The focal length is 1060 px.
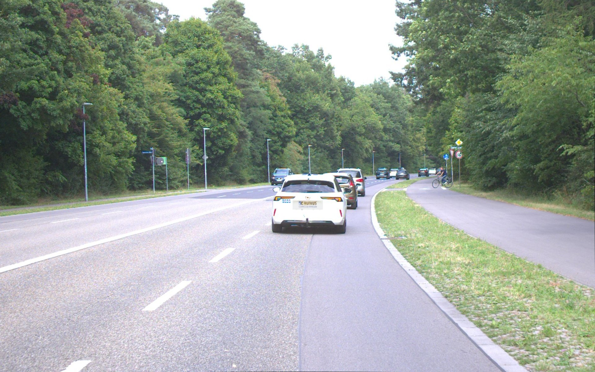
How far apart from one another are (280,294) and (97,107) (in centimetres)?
4930

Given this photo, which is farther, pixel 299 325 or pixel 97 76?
pixel 97 76

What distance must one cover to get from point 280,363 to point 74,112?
144ft

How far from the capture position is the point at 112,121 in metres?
62.6

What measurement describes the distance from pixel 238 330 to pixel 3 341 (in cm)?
213

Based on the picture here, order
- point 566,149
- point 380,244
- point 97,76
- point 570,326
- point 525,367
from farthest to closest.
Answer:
point 97,76 → point 566,149 → point 380,244 → point 570,326 → point 525,367

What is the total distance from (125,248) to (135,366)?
1225cm

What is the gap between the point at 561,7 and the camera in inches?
1827

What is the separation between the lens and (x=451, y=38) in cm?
5375

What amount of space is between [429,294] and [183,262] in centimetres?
521

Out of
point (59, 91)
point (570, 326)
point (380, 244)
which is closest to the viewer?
point (570, 326)

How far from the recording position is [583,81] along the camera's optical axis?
36708 millimetres

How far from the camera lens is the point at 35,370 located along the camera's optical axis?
7.86 meters

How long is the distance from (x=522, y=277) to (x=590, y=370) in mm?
6765

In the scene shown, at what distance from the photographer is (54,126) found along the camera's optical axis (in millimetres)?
53994

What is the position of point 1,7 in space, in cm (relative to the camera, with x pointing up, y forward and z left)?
(617, 3771, 1044)

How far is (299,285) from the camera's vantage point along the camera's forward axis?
13957 millimetres

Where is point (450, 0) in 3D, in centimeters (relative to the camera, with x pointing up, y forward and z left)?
(903, 5325, -776)

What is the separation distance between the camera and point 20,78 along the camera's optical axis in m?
41.3

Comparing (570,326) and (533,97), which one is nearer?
(570,326)

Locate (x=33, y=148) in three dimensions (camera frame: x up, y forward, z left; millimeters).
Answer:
(1917, 60557, 14932)

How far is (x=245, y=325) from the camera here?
10.3 metres

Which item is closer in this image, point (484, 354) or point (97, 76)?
point (484, 354)
